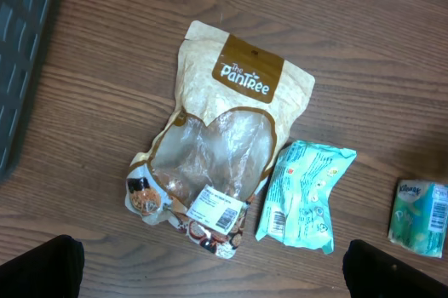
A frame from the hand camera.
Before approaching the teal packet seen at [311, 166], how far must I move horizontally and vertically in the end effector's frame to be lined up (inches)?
4.1 to the right, then 2.6 down
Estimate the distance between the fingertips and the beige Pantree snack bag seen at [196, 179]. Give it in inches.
7.1
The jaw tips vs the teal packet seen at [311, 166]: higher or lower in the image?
lower
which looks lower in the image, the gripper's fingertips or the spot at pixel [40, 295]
the spot at pixel [40, 295]
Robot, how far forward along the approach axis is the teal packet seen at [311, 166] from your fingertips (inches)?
7.1
